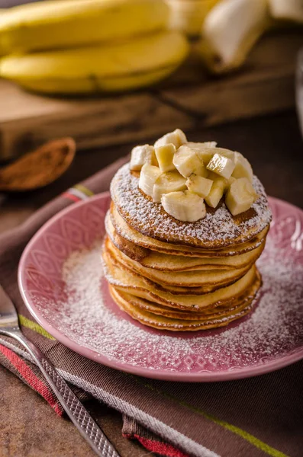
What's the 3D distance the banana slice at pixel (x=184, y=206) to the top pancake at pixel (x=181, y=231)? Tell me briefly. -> About 16 mm.
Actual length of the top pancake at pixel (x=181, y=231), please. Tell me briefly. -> 96 mm.
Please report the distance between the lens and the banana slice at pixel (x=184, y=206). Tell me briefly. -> Approximately 488 mm.
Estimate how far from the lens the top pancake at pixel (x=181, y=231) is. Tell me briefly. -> About 491 mm from the camera.
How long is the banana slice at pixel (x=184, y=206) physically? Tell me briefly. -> Around 29 mm, longest side.
